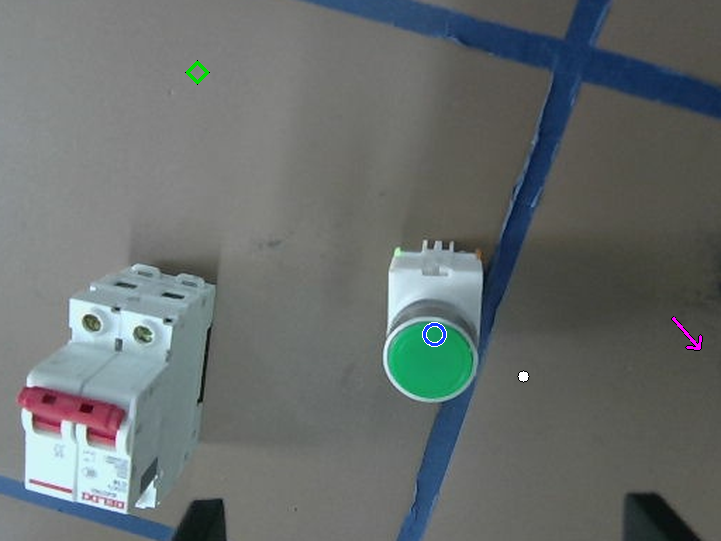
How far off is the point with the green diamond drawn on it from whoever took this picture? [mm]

~231 millimeters

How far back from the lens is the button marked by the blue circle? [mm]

~184 millimeters

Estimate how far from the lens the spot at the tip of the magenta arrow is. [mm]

~236 millimeters

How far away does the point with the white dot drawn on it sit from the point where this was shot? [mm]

~249 millimeters

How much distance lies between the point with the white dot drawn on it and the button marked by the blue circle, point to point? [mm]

~81 millimeters

